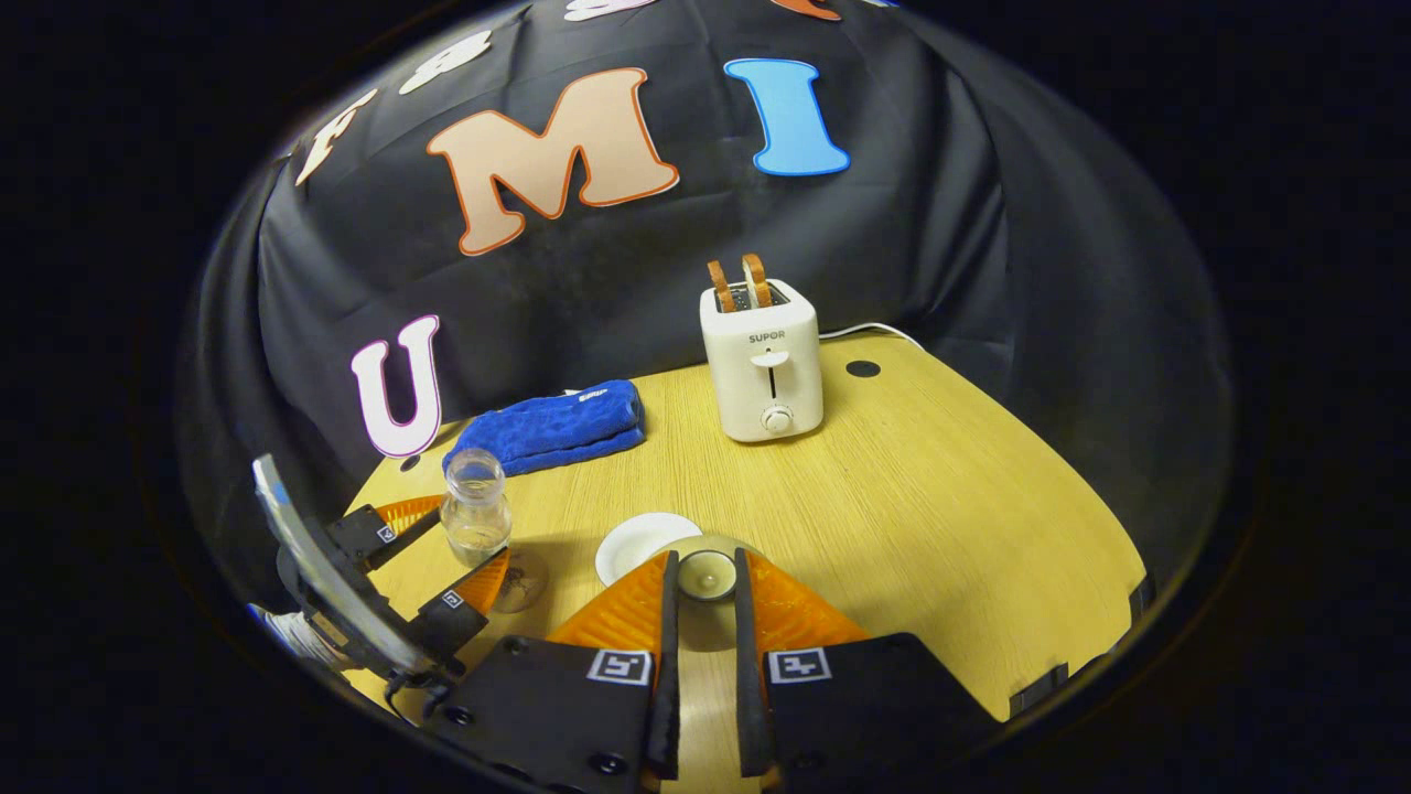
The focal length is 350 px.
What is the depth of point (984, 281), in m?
0.541
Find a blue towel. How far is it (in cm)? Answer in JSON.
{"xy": [556, 431], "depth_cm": 47.9}
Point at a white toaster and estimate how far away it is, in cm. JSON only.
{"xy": [762, 338], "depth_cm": 34.7}
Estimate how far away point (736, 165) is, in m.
0.446
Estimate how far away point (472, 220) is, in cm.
41.6
